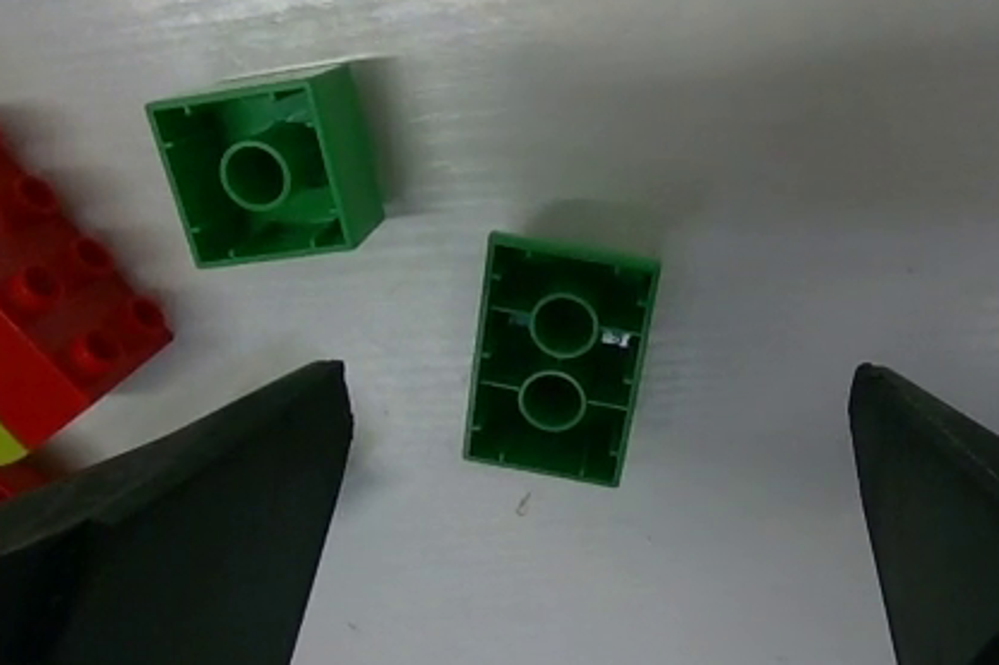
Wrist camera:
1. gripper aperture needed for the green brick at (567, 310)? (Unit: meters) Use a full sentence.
A gripper closing on the green brick at (567, 310) needs an opening of about 0.031 m.
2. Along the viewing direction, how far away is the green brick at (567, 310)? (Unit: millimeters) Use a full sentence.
The camera sees the green brick at (567, 310) at a depth of 186 mm.
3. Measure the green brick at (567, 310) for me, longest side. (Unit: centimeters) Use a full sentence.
In the real world, the longest dimension of the green brick at (567, 310) is about 4.4 cm.
